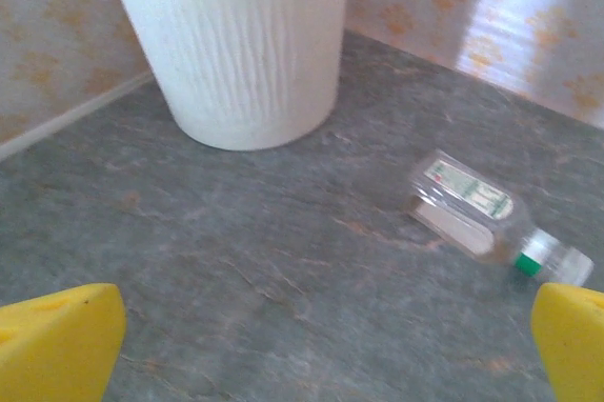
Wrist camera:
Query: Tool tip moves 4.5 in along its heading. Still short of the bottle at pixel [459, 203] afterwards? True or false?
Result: True
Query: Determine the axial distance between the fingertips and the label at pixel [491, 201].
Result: 23.0 cm
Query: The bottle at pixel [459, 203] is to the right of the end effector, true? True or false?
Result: True
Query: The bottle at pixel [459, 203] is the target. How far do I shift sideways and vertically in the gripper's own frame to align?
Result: Right 11.5 cm, down 12.6 cm
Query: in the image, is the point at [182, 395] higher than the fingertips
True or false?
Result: False
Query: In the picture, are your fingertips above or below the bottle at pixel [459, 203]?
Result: Below
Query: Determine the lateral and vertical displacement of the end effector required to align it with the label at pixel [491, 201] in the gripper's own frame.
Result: Right 14.3 cm, down 12.4 cm
